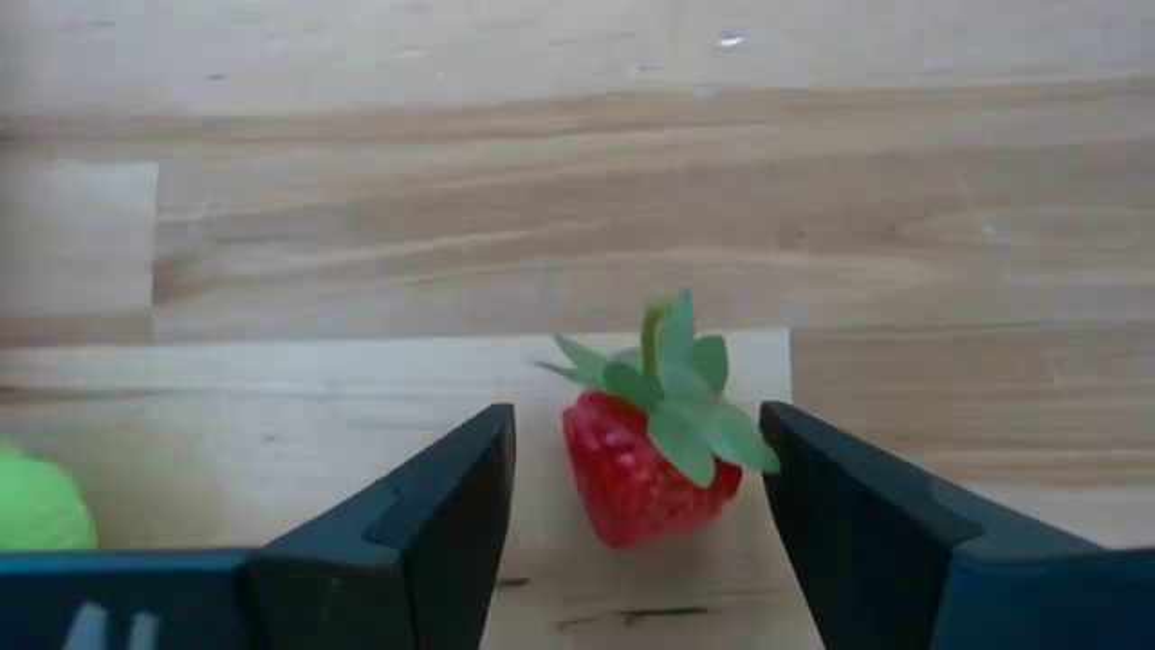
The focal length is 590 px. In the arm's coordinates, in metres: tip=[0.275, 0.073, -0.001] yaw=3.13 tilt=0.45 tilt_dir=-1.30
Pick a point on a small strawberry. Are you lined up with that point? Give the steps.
Small strawberry: at (659, 441)
Spot straight below the gripper: (645, 428)
Error right in the picture ≈ 0.003 m
Error up in the picture ≈ -0.001 m
Picture right, in the arm's axes = (cos(yaw), sin(yaw)) = (cos(3.13), sin(3.13)) = (-1.000, 0.012)
Picture up, in the arm's axes = (-sin(yaw), cos(yaw)) = (-0.012, -1.000)
Move = error right · picture right + error up · picture up = 0.003 · (-1.000, 0.012) + (-0.001) · (-0.012, -1.000) = (-0.003, 0.001) m
Goal = tip + move = (0.275, 0.073) + (-0.003, 0.001) = (0.272, 0.074) m
Distance to move = √((-0.003)² + 0.001²) = 0.003 m
Lined up (within 0.02 m)? 0.003 < 0.02, so yes
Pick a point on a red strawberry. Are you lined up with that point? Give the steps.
Red strawberry: at (643, 499)
Spot straight below the gripper: (645, 428)
Error right in the picture ≈ 0.000 m
Error up in the picture ≈ -0.010 m
Picture right, in the arm's axes = (cos(yaw), sin(yaw)) = (cos(3.13), sin(3.13)) = (-1.000, 0.012)
Picture up, in the arm's axes = (-sin(yaw), cos(yaw)) = (-0.012, -1.000)
Move = error right · picture right + error up · picture up = 0.000 · (-1.000, 0.012) + (-0.010) · (-0.012, -1.000) = (0.000, 0.010) m
Goal = tip + move = (0.275, 0.073) + (0.000, 0.010) = (0.275, 0.083) m
Distance to move = √(0.000² + 0.010²) = 0.010 m
Lined up (within 0.02 m)? 0.010 < 0.02, so yes
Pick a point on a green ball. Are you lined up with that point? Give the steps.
Green ball: at (46, 520)
Spot straight below the gripper: (645, 428)
Error right in the picture ≈ -0.113 m
Error up in the picture ≈ -0.018 m
Picture right, in the arm's axes = (cos(yaw), sin(yaw)) = (cos(3.13), sin(3.13)) = (-1.000, 0.012)
Picture up, in the arm's axes = (-sin(yaw), cos(yaw)) = (-0.012, -1.000)
Move = error right · picture right + error up · picture up = -0.113 · (-1.000, 0.012) + (-0.018) · (-0.012, -1.000) = (0.113, 0.017) m
Goal = tip + move = (0.275, 0.073) + (0.113, 0.017) = (0.388, 0.090) m
Distance to move = √(0.113² + 0.017²) = 0.114 m
Lined up (within 0.02 m)? 0.114 ≥ 0.02, so no
